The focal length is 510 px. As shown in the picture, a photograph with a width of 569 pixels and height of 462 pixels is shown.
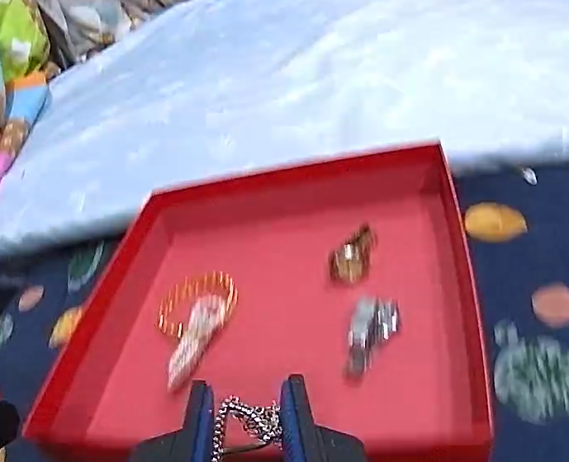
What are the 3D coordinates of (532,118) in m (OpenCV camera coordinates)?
(0.207, -0.097, 0.386)

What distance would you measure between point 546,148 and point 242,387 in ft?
0.944

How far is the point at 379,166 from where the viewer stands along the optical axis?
0.380 m

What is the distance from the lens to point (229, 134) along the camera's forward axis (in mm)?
499

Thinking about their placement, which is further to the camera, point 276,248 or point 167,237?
point 167,237

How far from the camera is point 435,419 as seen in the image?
0.242 meters

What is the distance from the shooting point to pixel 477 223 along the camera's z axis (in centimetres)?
34.9

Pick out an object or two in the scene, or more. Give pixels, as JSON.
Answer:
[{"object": "silver bead chain", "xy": [246, 424]}]

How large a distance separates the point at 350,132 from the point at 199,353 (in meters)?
0.236

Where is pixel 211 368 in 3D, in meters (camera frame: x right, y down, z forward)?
(-0.046, 0.086, 0.312)

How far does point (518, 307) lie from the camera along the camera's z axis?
0.925 feet

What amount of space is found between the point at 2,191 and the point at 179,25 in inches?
22.15

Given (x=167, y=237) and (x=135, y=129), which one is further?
(x=135, y=129)

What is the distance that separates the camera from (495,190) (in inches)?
14.43

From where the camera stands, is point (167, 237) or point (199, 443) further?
point (167, 237)

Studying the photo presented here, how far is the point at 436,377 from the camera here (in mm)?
262

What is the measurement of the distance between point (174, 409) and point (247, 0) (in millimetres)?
899

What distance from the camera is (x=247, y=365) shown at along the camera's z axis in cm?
30.6
